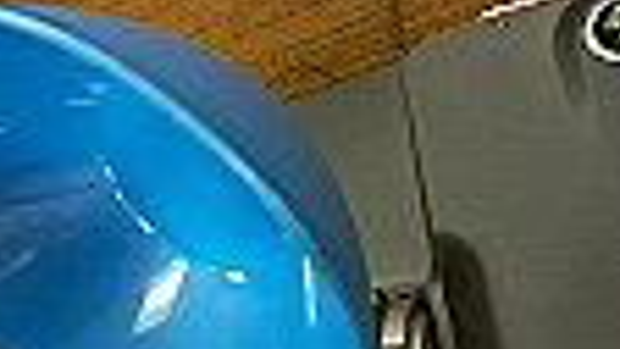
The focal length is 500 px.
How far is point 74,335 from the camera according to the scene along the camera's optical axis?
0.183 m

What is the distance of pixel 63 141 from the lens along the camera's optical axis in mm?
167

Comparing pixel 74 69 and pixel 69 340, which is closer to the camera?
pixel 74 69

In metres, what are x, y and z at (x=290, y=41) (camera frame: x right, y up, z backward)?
(-0.032, 0.211, -0.800)

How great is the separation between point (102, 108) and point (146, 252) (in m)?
0.064

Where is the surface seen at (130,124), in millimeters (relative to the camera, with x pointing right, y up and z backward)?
(-61, 17, -166)

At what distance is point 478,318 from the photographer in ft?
1.322

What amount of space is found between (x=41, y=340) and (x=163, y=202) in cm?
6.8

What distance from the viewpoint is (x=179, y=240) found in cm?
19.6

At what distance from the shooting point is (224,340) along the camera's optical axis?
18.7 centimetres

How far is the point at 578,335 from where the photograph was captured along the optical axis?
0.377 meters

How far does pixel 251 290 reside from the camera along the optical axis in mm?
189

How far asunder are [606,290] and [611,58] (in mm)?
177

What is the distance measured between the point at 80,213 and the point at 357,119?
395mm

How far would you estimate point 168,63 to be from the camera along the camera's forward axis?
0.330 feet

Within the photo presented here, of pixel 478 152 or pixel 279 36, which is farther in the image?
pixel 279 36

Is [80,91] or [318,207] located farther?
[80,91]

